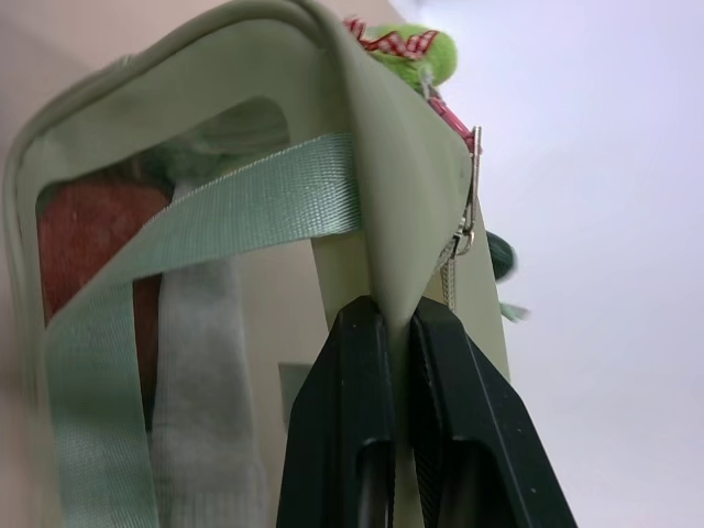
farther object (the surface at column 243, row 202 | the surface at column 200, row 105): surface at column 200, row 105
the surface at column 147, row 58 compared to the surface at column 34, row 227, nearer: surface at column 147, row 58
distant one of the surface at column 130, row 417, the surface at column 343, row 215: surface at column 130, row 417
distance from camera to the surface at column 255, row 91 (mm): 103
